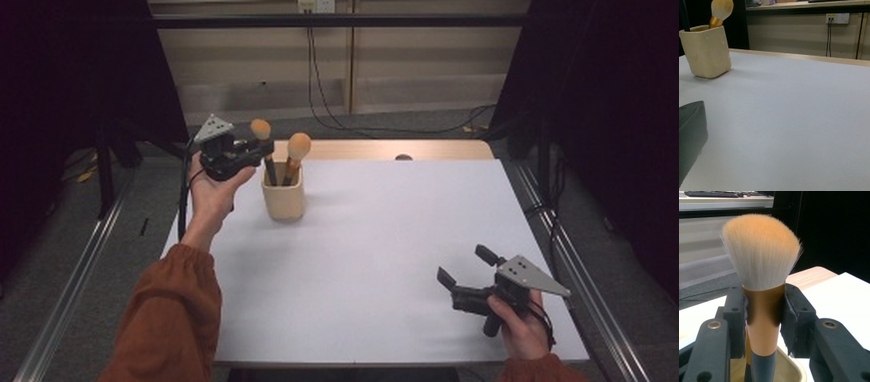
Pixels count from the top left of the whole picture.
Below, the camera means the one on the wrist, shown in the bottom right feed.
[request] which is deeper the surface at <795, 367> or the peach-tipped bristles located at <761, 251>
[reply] The surface at <795, 367>
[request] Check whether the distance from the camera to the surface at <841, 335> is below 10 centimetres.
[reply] Yes
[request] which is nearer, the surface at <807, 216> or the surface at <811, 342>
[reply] The surface at <811, 342>
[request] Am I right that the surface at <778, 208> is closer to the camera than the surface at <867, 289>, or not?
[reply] No
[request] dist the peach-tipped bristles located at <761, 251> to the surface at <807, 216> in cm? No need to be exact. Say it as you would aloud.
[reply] One hundred forty-one centimetres
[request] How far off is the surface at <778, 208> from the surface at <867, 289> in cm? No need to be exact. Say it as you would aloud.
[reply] Ninety-three centimetres
